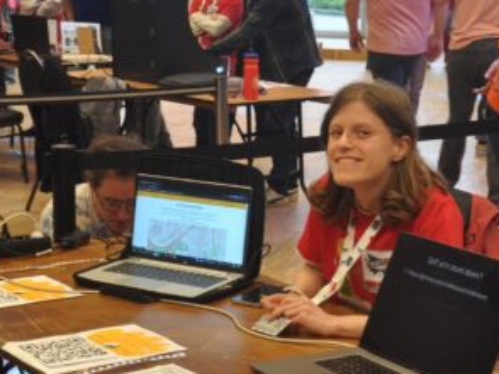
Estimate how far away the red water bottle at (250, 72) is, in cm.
556.2
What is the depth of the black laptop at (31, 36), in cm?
732.6
